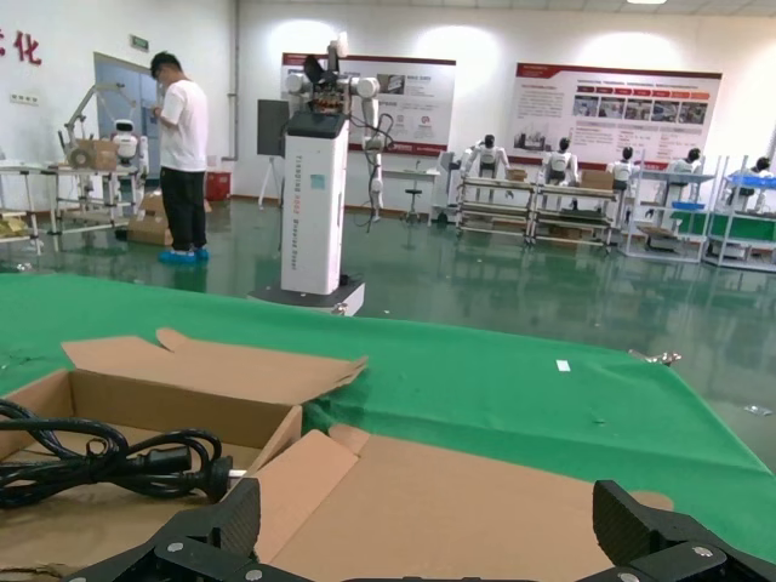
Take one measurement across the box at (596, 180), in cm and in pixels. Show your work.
Real span ≈ 35.6 cm
Edge pixels: (581, 178), (612, 182)
Span in the image = √((612 - 581)² + (182 - 178)²) = 31 px
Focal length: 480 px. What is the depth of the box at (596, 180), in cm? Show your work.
Distance = focal length × real span / span in the image = 480 × 35.6 / 31 = 551.2 cm
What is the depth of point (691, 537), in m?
0.109
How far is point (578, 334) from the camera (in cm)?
308.7
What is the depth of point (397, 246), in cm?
514.4
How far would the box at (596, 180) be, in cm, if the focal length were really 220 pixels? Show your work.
Distance = focal length × real span / span in the image = 220 × 35.6 / 31 = 252.6 cm
